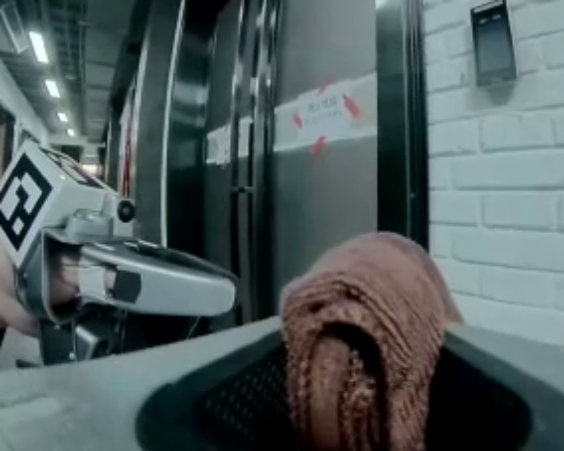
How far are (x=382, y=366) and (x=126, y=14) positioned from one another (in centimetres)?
418.1

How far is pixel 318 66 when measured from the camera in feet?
3.42

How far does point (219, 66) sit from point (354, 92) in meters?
1.39

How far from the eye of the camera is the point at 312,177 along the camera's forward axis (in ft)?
3.65

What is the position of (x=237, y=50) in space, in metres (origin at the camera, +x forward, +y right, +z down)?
(1.435, -0.272, -0.890)

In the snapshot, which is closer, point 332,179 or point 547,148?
point 547,148

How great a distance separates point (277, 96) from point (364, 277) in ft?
4.48

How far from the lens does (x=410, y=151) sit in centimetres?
50.9

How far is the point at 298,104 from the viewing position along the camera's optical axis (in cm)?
116.0

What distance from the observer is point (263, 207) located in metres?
1.37

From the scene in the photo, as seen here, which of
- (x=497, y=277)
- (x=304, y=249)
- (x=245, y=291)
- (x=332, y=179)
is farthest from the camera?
(x=245, y=291)

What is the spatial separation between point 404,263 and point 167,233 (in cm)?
234.1

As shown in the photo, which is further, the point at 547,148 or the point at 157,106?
the point at 157,106

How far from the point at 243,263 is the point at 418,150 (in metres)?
1.17

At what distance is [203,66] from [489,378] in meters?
2.53

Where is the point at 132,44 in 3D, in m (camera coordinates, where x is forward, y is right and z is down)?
(3.510, -2.100, -2.235)

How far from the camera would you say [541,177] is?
0.34 meters

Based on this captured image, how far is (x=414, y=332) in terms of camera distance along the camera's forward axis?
0.231 ft

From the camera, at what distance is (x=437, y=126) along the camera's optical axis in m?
0.49

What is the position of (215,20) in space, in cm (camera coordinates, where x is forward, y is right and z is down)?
(204.2, -59.5, -153.1)

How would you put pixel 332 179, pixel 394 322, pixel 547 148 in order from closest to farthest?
1. pixel 394 322
2. pixel 547 148
3. pixel 332 179

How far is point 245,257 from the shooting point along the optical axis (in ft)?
4.98

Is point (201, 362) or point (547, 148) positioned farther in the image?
point (547, 148)
